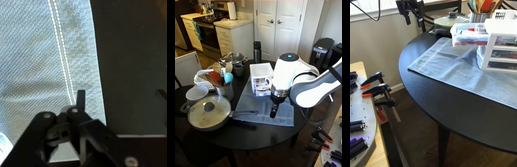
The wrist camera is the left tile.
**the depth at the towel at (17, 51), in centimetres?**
30.5 centimetres.

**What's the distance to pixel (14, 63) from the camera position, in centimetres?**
31.5 centimetres.

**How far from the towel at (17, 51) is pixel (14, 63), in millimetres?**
24 millimetres.

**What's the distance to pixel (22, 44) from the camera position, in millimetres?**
298 millimetres.

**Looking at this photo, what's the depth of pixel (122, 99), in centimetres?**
34.4 centimetres.

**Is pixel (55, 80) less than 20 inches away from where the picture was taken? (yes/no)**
Yes.

